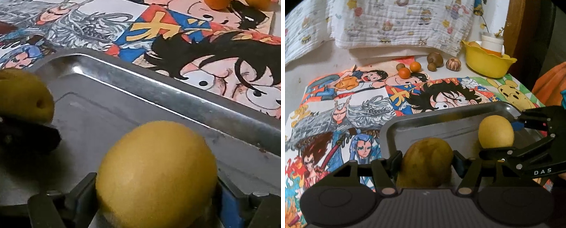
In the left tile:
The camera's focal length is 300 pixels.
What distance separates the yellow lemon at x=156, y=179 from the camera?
Roughly 11.3 cm.
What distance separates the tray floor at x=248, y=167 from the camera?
Roughly 18.3 cm.
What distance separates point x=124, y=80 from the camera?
Roughly 24.5 cm.
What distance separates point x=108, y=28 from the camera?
Roughly 32.1 cm.
